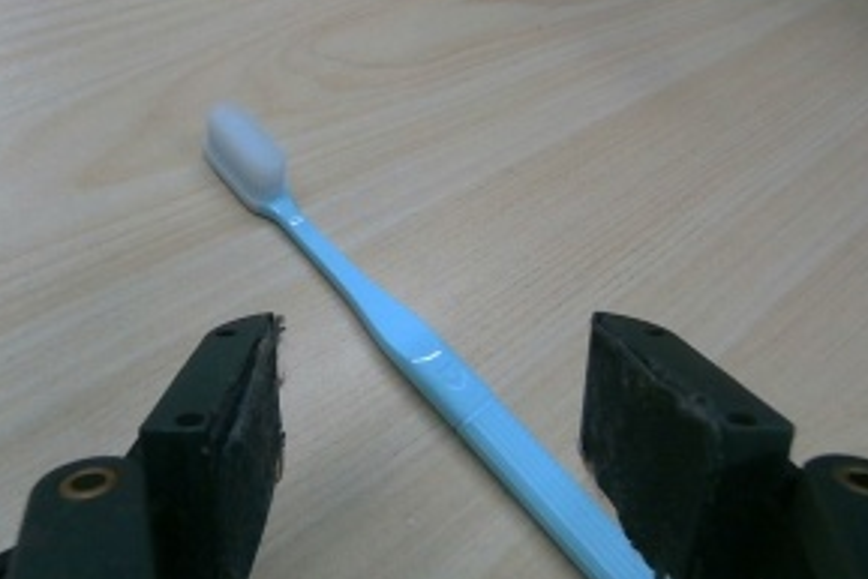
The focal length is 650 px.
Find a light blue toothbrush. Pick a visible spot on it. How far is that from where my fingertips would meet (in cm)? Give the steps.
Where the fingertips would meet: pixel (436, 358), depth ~ 11.4 cm
Light blue toothbrush: pixel (241, 151), depth ~ 16.5 cm
Forward = object depth - fingertip depth = 16.5 - 11.4 = 5.1 cm
Right of the fingertips ~ -4.5 cm
Down from the fingertips ~ -4.9 cm
Total distance = sqrt(forward**2 + right**2 + down**2) = sqrt(5.1**2 + (-4.5)**2 + (-4.9)**2) = 8.4 cm
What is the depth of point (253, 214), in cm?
17.0
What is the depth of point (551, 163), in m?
0.204
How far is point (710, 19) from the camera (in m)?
0.272
